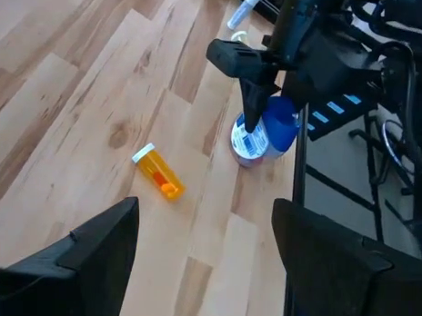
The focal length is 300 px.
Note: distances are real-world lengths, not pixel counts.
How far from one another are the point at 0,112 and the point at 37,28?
11.9 cm

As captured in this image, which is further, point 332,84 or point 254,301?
point 254,301

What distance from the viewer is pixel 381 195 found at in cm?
225.6

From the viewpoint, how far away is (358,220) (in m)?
1.98

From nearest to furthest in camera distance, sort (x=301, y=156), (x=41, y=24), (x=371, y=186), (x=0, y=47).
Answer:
(x=0, y=47) < (x=41, y=24) < (x=301, y=156) < (x=371, y=186)

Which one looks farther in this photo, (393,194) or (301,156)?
(393,194)

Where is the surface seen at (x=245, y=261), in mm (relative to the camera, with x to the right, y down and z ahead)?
(39, 122, 349)

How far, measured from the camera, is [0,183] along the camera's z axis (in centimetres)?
24.1

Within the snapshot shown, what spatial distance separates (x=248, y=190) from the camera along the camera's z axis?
1.297 feet

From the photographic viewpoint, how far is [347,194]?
6.674 feet

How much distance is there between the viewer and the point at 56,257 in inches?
2.35

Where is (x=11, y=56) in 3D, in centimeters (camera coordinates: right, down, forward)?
(-20.9, -10.6, 29.0)

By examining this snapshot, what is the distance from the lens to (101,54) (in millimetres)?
352

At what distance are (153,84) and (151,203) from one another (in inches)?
6.27

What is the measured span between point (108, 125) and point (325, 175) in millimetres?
1876

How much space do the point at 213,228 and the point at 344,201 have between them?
1863 mm

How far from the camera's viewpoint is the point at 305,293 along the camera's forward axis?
0.09 metres
